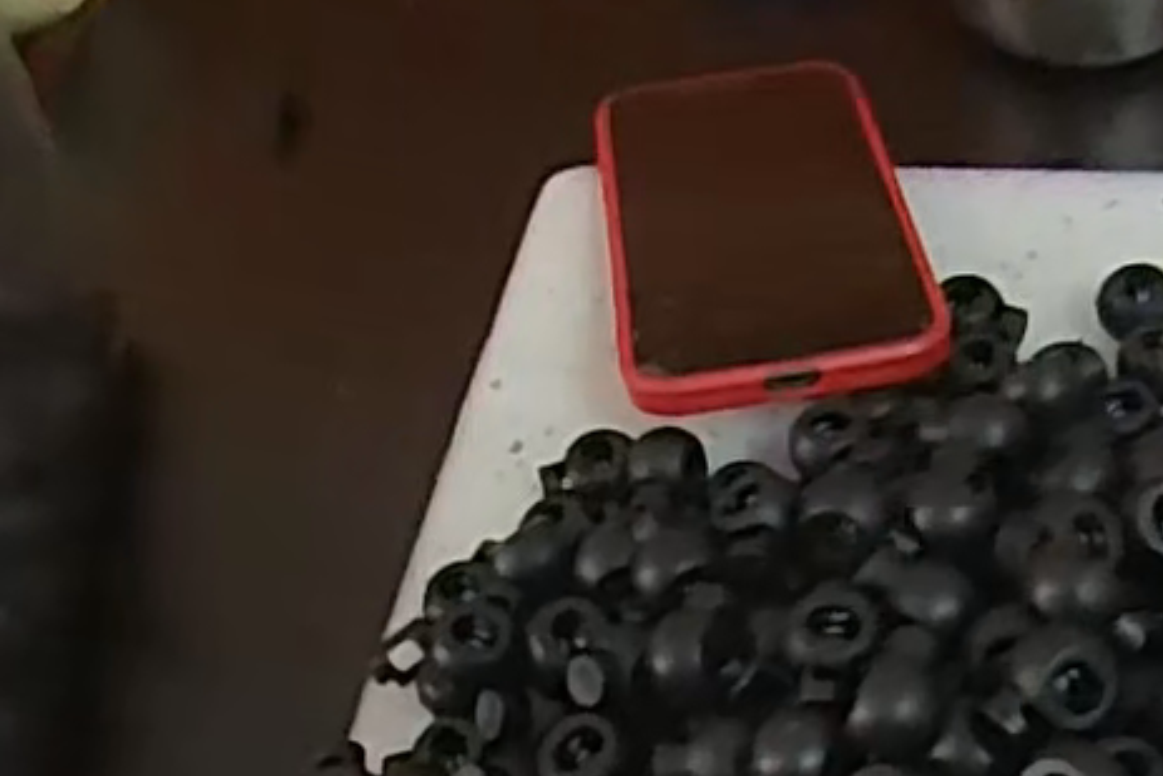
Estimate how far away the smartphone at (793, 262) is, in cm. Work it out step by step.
Edges: (615, 346), (944, 299)
Real size across the view ≈ 7.9 cm
Apparent size = sqrt((944 - 615)^2 + (346 - 299)^2) = 332 px
Focal length ≈ 1560 px
Distance = focal length * real size / apparent size = 1560 * 7.9 / 332 = 37.1 cm
